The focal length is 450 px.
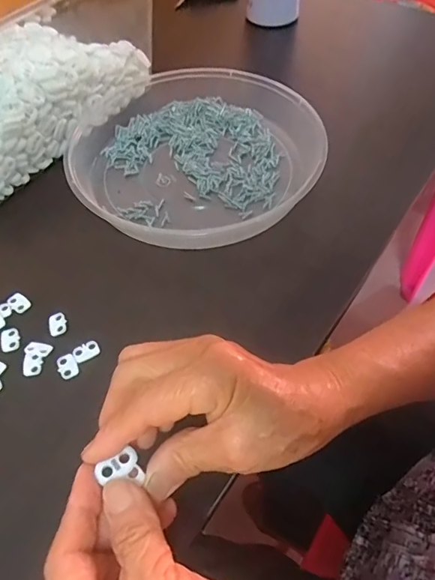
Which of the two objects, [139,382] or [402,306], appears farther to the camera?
[402,306]

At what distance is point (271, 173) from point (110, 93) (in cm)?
19.9

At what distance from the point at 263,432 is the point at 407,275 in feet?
3.618

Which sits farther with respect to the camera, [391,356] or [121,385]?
[391,356]

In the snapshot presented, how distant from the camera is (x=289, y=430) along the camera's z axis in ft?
0.723

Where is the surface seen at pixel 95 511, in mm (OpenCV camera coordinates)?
(-58, 105, 214)

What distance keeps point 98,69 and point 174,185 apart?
0.143 m

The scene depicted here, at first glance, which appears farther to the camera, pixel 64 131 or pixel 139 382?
pixel 64 131

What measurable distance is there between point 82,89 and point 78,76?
1.4cm

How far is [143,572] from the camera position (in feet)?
0.609

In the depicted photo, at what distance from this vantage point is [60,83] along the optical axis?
1.375ft

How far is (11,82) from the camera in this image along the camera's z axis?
410 millimetres

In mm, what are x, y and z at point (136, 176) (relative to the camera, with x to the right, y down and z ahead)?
(-79, -112, 445)

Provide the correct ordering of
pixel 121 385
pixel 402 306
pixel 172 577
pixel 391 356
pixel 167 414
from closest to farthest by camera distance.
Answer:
pixel 172 577 < pixel 167 414 < pixel 121 385 < pixel 391 356 < pixel 402 306

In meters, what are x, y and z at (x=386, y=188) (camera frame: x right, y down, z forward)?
(0.334, -0.201, 0.891)

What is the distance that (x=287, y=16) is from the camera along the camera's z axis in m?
0.636

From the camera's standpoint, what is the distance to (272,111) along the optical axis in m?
0.475

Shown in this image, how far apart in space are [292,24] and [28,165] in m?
0.448

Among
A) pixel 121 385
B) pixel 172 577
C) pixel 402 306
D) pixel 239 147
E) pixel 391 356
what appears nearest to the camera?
pixel 172 577

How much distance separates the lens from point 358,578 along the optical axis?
34.1cm

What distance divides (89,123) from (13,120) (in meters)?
0.094

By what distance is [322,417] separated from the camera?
0.749 feet

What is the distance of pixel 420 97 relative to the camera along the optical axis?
729 mm
